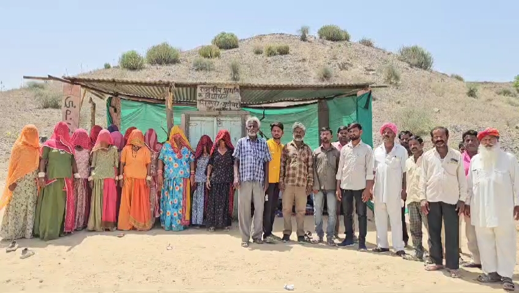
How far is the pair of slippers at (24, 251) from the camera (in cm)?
511.7
